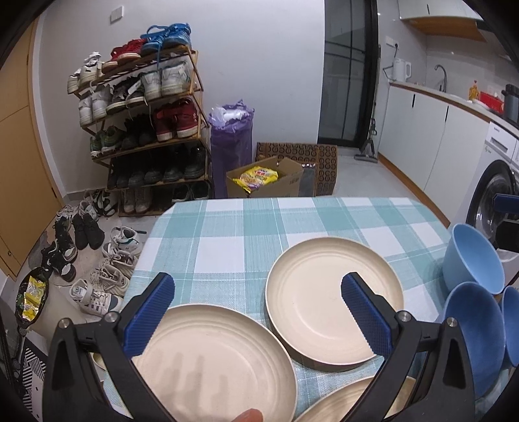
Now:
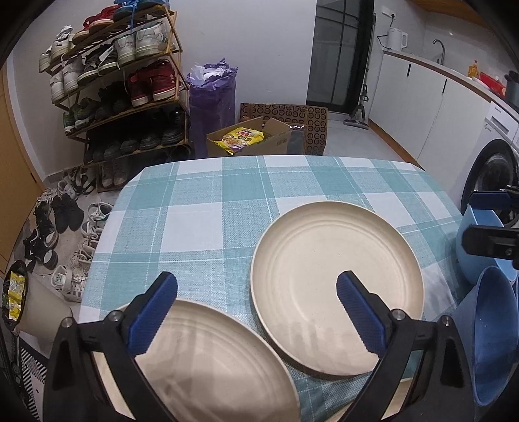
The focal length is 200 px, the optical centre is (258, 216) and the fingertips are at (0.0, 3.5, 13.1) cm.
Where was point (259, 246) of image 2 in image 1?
[272, 271]
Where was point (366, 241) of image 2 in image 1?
[358, 268]
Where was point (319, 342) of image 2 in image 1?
[318, 342]
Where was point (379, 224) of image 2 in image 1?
[370, 255]
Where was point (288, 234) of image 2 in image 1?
[295, 262]
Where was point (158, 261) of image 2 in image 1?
[192, 279]
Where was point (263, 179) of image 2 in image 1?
[276, 218]
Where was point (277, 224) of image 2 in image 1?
[287, 254]
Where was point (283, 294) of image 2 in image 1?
[290, 306]
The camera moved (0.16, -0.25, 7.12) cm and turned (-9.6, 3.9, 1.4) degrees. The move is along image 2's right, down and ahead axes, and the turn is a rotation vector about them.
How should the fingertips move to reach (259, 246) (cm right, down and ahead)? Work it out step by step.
Same point in image 1: (272, 271)
Lens distortion: too large to triangulate
Estimated depth ≈ 19.6 cm
Right of the camera = (x − centre x) × depth / focal length = (259 − 258) × 19.6 / 200 = 0.1 cm
Down from the camera = (y − centre y) × depth / focal length = (246 − 216) × 19.6 / 200 = 2.9 cm
From the fingertips = (right, down, depth) − fingertips = (0.1, 2.9, 19.6) − (0.0, 3.5, 13.1) = (0.1, -0.6, 6.5) cm
Is that point where the fingertips would close? no
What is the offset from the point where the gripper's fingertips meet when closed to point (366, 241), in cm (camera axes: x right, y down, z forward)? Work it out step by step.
Same point in image 1: (358, 268)
Lens distortion: too large to triangulate
Estimated depth ≈ 22.3 cm
Right of the camera ≈ 13.5 cm
Down from the camera ≈ 3.2 cm
From the fingertips = (right, down, depth) − fingertips = (13.5, 3.2, 22.3) − (0.0, 3.5, 13.1) = (13.5, -0.3, 9.2) cm
Is that point where the fingertips would close? no
